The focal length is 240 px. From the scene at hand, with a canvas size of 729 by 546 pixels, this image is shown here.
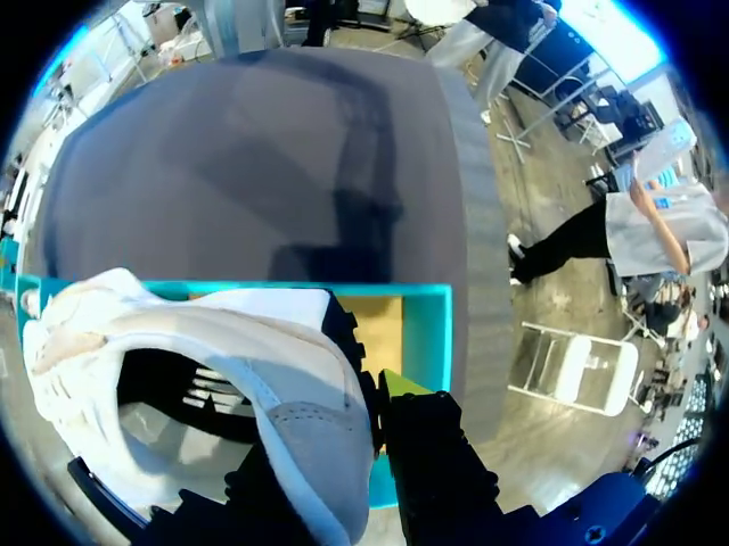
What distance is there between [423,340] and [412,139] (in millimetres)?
382

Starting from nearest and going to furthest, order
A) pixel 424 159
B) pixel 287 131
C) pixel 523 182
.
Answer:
pixel 287 131, pixel 424 159, pixel 523 182

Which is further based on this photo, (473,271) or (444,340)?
(473,271)

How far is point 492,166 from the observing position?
1.488 ft

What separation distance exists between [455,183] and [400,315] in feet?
0.919

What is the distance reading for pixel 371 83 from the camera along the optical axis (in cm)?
42.1

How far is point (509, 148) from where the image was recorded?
4.815 feet

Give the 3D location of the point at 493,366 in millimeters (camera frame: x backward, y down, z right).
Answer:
(-407, 176, 262)

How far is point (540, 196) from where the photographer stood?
1477 millimetres

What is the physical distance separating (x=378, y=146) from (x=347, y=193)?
0.404ft

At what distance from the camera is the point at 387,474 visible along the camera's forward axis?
0.276 m

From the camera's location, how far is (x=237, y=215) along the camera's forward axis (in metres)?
0.350

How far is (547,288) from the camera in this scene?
55.97 inches

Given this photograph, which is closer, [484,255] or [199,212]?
[199,212]

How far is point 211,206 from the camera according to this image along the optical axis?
34.3cm

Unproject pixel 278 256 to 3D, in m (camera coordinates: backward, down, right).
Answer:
(-0.357, -0.034, -0.130)

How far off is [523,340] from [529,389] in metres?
0.396

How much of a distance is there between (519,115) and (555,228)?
1.206m

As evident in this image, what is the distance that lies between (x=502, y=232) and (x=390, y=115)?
1.121 feet

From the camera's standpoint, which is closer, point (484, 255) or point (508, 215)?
point (484, 255)

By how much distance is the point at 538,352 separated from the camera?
131.5cm

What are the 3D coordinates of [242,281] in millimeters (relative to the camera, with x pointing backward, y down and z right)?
(-343, 4, -187)

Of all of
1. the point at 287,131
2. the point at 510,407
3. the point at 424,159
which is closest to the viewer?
the point at 287,131
